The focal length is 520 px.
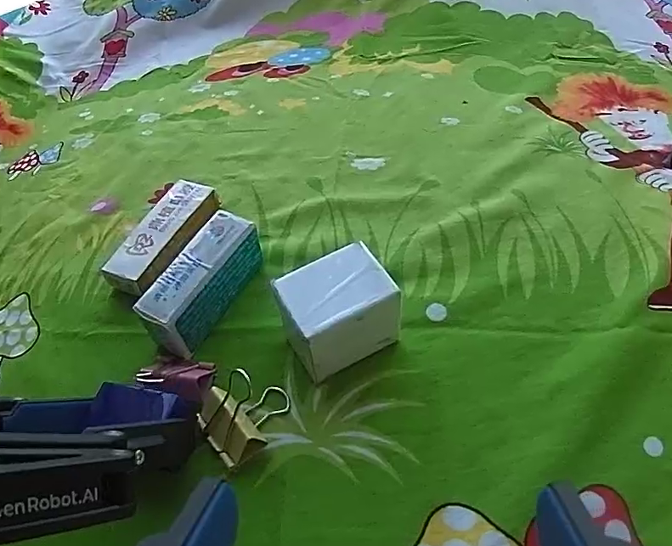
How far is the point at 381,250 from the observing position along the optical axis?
0.916 feet

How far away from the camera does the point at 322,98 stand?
39.5 centimetres

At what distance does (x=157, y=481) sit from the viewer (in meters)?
0.21

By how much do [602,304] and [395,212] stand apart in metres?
0.13

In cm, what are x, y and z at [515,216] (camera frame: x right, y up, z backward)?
(10.2, 3.4, -28.7)

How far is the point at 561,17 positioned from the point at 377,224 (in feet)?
1.14

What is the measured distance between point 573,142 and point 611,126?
0.04 m

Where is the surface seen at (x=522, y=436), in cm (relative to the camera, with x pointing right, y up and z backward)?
(7.8, -6.8, -20.2)

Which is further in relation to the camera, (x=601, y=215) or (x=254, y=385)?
(x=601, y=215)

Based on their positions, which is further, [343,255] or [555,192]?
[555,192]

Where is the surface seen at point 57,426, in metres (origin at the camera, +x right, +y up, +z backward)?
(-0.124, -0.062, -0.199)

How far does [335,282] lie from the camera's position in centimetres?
21.6

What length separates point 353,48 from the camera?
0.45 meters

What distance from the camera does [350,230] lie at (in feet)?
0.96

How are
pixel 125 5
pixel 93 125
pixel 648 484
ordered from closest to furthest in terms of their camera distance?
pixel 648 484, pixel 93 125, pixel 125 5

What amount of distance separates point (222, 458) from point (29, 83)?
0.50m

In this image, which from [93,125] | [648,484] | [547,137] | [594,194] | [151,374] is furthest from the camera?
[93,125]

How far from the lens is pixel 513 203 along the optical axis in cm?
29.3

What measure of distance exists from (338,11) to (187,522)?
520 millimetres

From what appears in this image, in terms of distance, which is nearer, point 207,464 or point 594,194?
point 207,464

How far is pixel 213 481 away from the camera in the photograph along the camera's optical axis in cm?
10.8

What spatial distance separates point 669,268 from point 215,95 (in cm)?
36.7

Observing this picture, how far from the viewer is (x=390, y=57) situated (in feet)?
1.41
